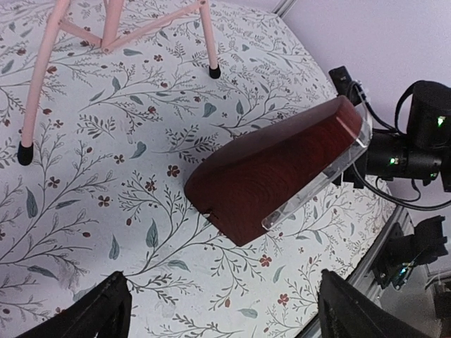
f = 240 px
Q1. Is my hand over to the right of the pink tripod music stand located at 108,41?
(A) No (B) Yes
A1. (B)

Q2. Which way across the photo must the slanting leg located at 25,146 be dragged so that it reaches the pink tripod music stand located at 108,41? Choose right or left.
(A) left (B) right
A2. (B)

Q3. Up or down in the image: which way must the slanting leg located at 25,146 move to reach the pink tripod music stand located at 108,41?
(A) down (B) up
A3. (B)

